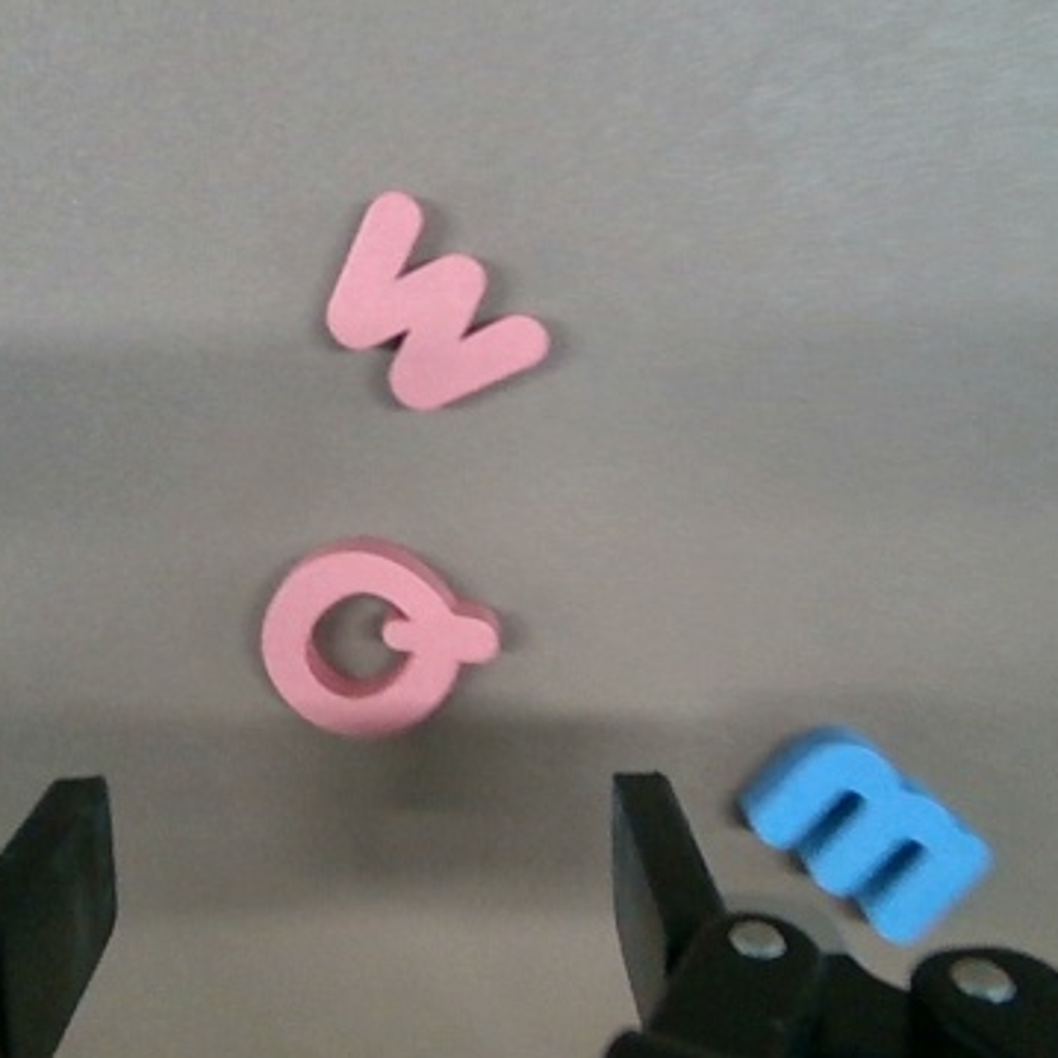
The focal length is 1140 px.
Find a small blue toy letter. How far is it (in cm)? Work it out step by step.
Pixel: (873, 835)
Opposite edges: (776, 757), (949, 904)
Apparent size = sqrt((949 - 776)^2 + (904 - 757)^2) = 227 px
Actual size: about 3.9 cm
Depth = focal length * actual size / apparent size = 1140 * 3.9 / 227 = 19.6 cm
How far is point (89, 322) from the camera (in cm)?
19.3
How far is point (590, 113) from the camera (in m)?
0.184
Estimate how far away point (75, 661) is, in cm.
20.2
